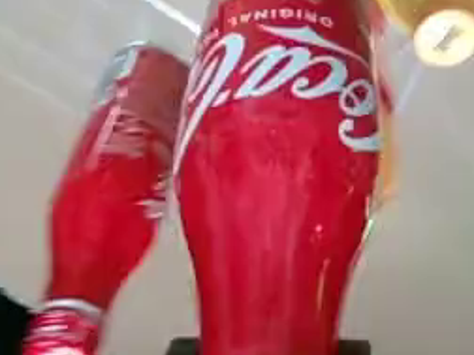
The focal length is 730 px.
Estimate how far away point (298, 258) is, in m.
0.147
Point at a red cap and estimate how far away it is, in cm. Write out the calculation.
Pixel: (59, 350)
Endpoints: (25, 341), (98, 341)
Size in the image = 98 - 25 = 73 px
True size ~ 2.8 cm
Depth = focal length * true size / size in the image = 730 * 2.8 / 73 = 28.0 cm
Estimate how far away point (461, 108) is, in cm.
62.5
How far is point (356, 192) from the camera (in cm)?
16.4
